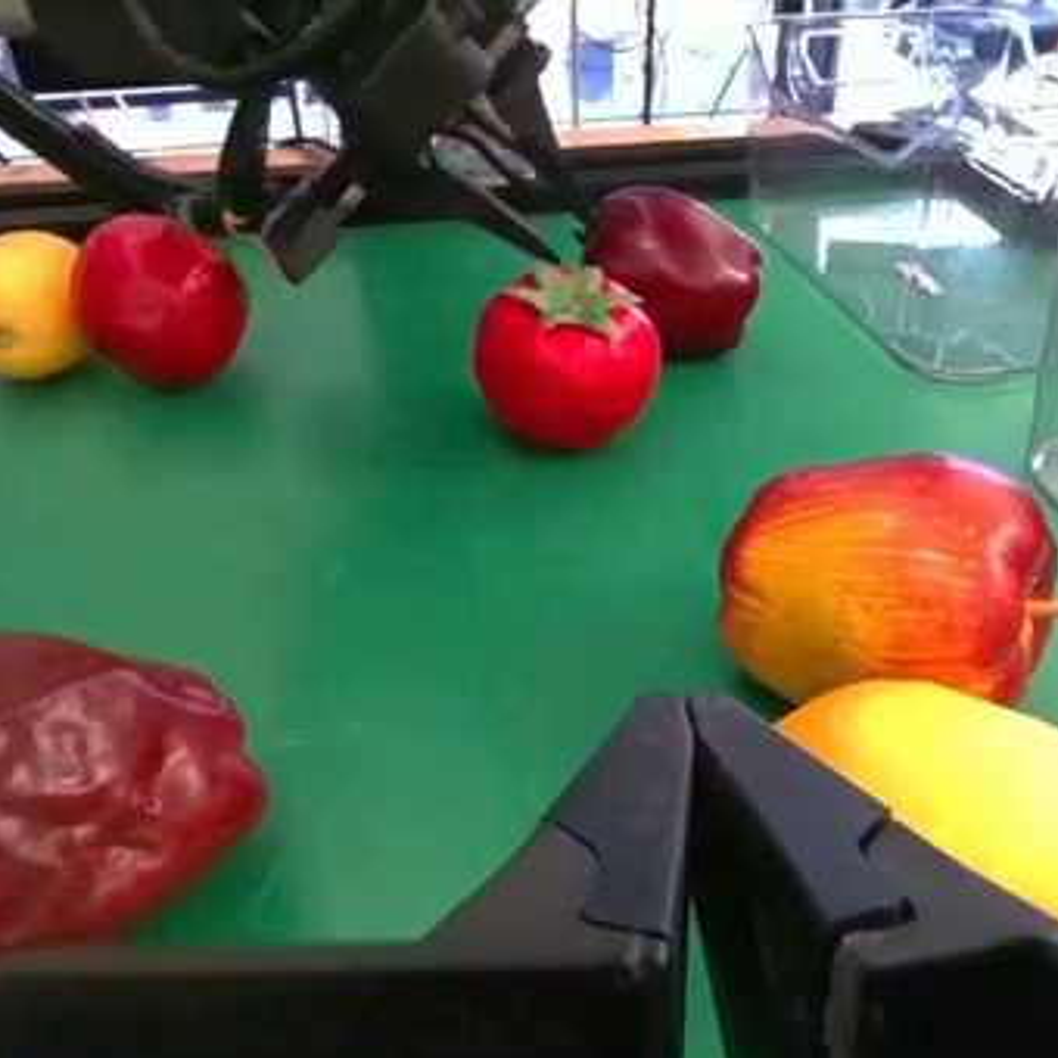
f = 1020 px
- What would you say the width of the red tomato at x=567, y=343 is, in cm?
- Around 6.8 centimetres, I'd say.
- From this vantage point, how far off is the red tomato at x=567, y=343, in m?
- Close to 0.368 metres.
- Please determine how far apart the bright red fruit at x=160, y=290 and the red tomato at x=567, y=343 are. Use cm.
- About 16.8 centimetres, straight-line.
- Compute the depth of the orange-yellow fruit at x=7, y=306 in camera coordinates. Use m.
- It's 0.413 metres away.
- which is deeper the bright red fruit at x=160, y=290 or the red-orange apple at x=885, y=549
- The bright red fruit is more distant.
